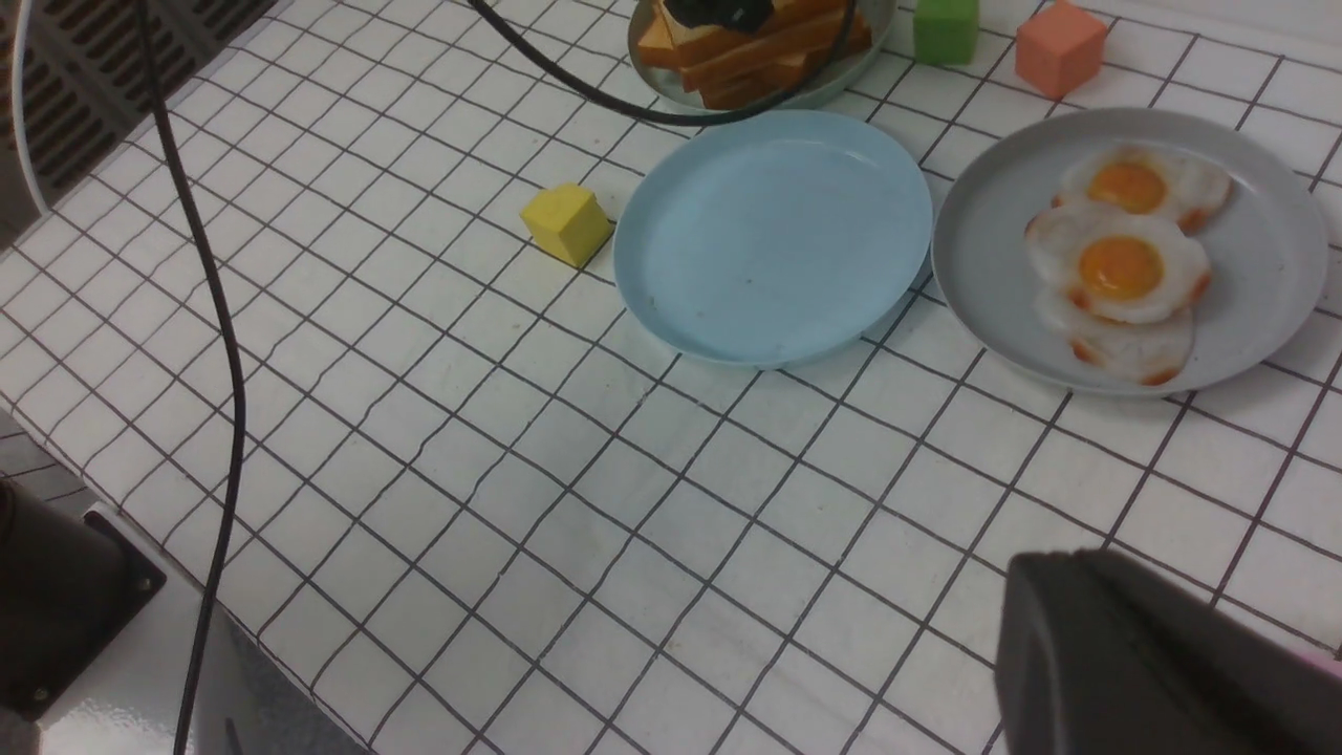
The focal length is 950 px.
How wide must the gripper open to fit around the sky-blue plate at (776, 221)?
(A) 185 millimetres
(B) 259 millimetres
A
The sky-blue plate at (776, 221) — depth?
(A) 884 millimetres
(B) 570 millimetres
B
